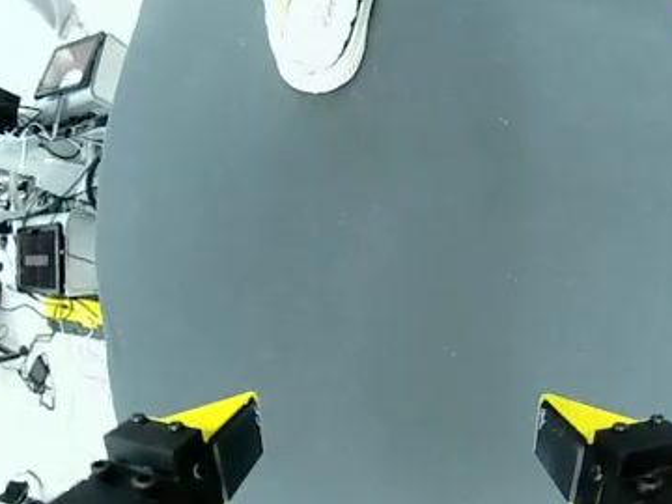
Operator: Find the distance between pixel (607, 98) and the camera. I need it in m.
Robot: About 0.291 m from the camera.
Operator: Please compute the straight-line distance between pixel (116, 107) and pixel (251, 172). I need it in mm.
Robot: Just about 204 mm.
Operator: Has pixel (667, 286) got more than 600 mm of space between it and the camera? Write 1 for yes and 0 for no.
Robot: 0
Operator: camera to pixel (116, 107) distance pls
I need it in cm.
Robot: Roughly 37.9 cm.
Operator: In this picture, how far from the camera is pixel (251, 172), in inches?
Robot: Roughly 13.6 in from the viewpoint.
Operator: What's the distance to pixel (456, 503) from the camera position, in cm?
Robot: About 31.1 cm from the camera.
